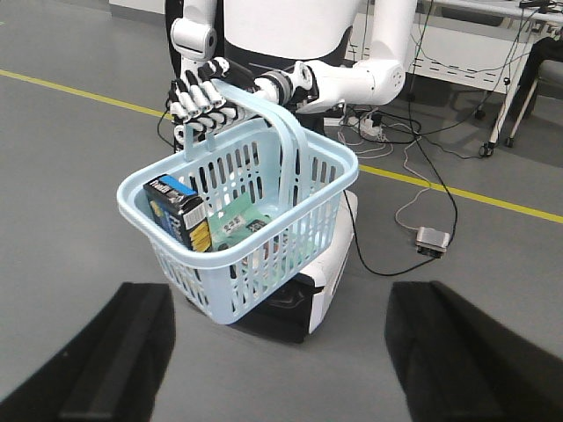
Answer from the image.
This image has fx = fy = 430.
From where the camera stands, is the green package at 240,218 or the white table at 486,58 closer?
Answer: Of the two, the green package at 240,218 and the white table at 486,58, the one nearest the camera is the green package.
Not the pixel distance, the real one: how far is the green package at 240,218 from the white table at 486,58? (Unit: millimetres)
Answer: The green package at 240,218 and the white table at 486,58 sit about 1982 mm from each other.
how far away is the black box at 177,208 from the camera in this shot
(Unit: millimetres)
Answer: Looking through the camera, the black box at 177,208 is about 581 mm away.
